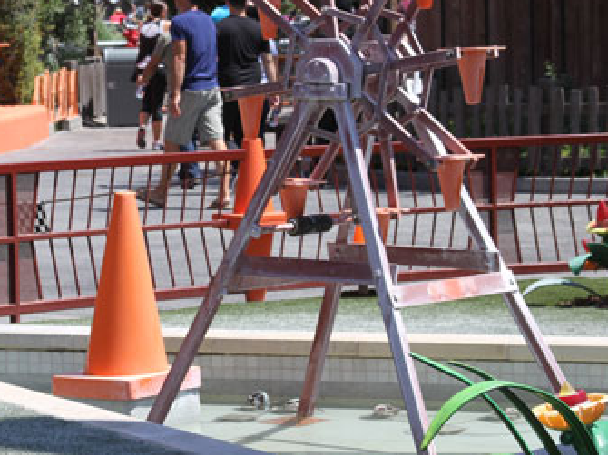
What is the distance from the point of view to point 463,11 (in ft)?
102

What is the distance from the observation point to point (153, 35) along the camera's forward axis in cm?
2376

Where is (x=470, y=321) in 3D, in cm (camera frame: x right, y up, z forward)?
(93, -53, 1124)

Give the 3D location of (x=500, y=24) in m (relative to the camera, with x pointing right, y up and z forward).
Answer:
(2.97, 3.08, 30.40)

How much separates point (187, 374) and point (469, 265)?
140cm

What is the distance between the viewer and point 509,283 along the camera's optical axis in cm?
828

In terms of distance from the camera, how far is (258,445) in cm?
897

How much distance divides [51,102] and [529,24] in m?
8.56

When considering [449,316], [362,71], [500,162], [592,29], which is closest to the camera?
[362,71]

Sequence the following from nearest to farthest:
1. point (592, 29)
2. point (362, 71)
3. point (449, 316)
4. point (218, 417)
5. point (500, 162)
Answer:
point (362, 71) < point (218, 417) < point (449, 316) < point (500, 162) < point (592, 29)

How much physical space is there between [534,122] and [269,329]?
1242 centimetres

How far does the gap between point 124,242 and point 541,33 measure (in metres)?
21.6

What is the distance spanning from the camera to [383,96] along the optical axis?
8107 millimetres

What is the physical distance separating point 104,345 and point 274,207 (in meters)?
4.17

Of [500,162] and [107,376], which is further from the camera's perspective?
[500,162]

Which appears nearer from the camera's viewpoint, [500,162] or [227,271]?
[227,271]

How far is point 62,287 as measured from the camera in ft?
44.1

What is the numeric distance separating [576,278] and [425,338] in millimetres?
3341

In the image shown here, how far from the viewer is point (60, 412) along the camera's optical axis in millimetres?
8252

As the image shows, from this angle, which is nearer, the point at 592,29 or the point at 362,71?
the point at 362,71

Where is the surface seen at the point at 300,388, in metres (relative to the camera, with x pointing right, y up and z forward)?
(-0.02, -0.81, 10.08)

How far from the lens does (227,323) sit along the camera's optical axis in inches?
442

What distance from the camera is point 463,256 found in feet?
27.5
